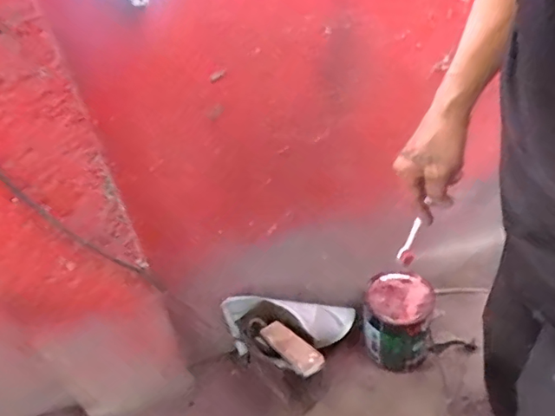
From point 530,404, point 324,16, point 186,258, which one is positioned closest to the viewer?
point 530,404

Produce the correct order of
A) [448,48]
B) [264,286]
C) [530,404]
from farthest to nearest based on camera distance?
1. [264,286]
2. [448,48]
3. [530,404]

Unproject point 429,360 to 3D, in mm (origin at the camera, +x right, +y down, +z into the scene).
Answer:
(359, 361, 1240)

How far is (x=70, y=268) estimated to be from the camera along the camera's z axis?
89.5cm

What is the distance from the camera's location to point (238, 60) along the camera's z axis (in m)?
0.812

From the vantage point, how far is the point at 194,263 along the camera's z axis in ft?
3.430

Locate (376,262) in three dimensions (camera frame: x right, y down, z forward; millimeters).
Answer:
(234, 128, 1241)

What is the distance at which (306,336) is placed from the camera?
3.979 ft

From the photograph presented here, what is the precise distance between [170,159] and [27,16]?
0.343 metres

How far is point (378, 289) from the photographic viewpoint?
1251mm

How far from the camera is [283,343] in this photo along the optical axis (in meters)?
1.057

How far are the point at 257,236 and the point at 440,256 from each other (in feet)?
1.599

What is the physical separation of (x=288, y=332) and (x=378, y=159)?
391 millimetres

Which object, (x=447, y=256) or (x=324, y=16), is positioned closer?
(x=324, y=16)

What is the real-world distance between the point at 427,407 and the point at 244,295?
489 mm

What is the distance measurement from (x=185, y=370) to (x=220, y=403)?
0.444 ft

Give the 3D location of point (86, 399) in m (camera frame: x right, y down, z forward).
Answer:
(-0.425, 0.425, 1.169)

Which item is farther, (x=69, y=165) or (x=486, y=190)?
(x=486, y=190)

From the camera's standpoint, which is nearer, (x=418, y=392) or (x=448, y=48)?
(x=448, y=48)

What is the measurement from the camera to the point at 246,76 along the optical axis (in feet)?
2.753

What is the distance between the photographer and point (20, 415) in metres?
1.232

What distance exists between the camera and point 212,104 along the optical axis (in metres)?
0.861

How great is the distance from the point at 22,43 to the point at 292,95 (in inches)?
16.37
